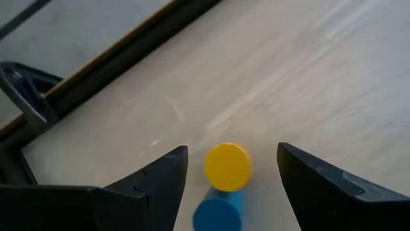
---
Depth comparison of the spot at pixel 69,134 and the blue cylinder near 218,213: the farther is the spot at pixel 69,134.
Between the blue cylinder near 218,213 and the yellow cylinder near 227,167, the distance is 2.8 centimeters.
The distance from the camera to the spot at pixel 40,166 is 20.9 centimeters.
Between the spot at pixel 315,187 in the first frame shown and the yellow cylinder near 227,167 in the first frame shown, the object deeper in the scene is the yellow cylinder near 227,167 in the first frame shown.
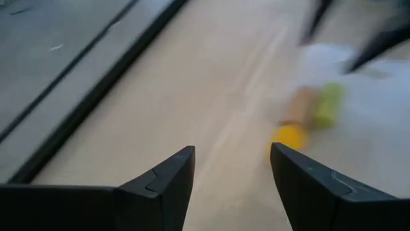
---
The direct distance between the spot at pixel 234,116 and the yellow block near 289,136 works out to 10.3 centimeters.
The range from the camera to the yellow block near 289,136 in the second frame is 21.8 centimeters.
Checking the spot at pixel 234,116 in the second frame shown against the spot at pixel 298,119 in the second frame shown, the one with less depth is the spot at pixel 298,119 in the second frame shown.
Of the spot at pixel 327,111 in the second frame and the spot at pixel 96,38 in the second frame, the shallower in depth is the spot at pixel 327,111 in the second frame.
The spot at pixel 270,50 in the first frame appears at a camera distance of 19.1 centimeters.
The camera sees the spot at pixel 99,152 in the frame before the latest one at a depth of 20.2 centimeters.
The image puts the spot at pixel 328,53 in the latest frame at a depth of 33.6 centimeters.
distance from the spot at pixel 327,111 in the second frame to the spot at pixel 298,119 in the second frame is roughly 3.7 centimeters
